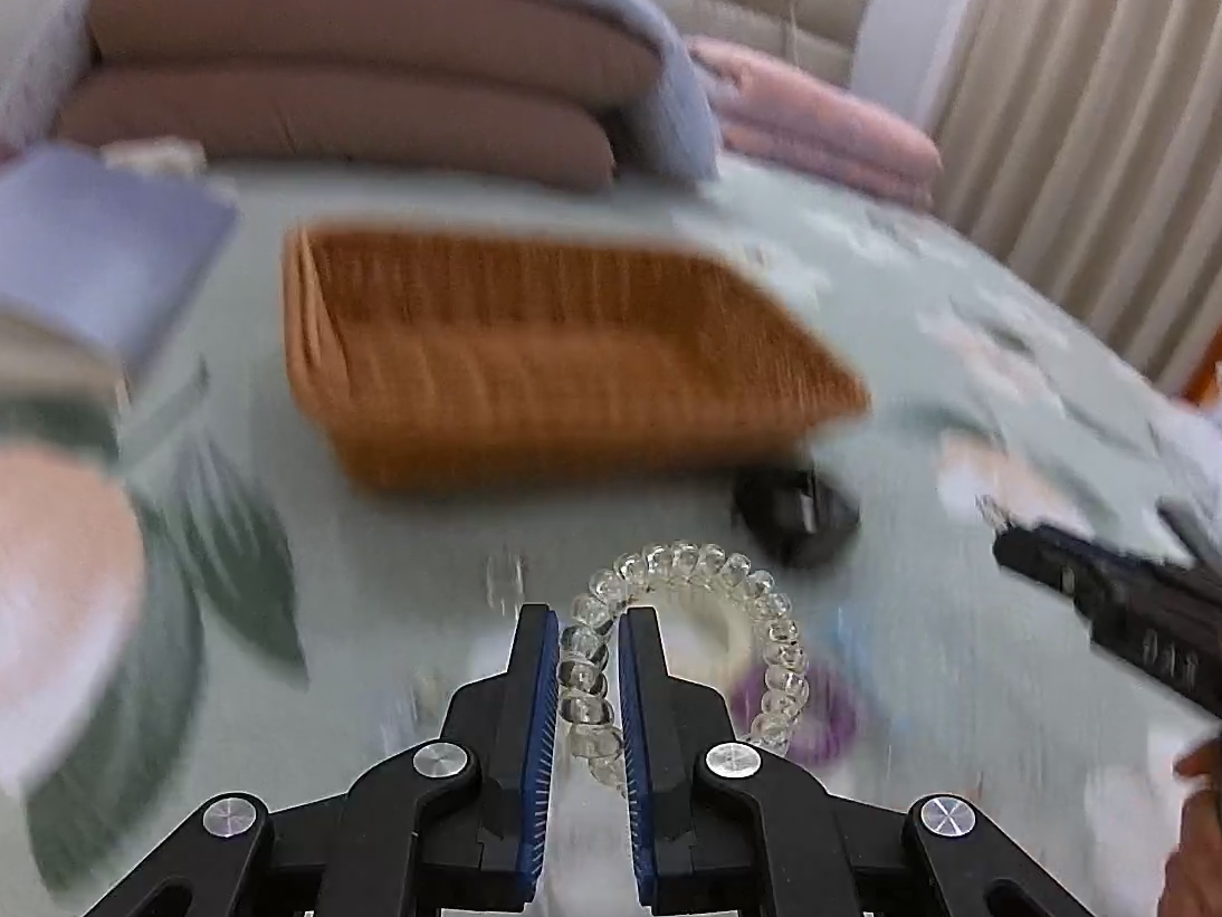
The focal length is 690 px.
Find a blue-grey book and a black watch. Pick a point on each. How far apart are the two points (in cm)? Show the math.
Blue-grey book: at (61, 252), depth ≈ 29.7 cm
Black watch: at (795, 506), depth ≈ 30.9 cm
Difference across the image ≈ 42.2 cm
Depth difference = 30.9 − 29.7 = 1.2 cm
Straight-line distance = √(difference across the image² + depth difference²) = √(42.2² + 1.2²) = 42.2 cm
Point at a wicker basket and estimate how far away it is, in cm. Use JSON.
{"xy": [553, 353], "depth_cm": 39.3}
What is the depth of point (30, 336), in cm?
27.2
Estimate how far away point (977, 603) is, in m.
0.336
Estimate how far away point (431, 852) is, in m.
0.063
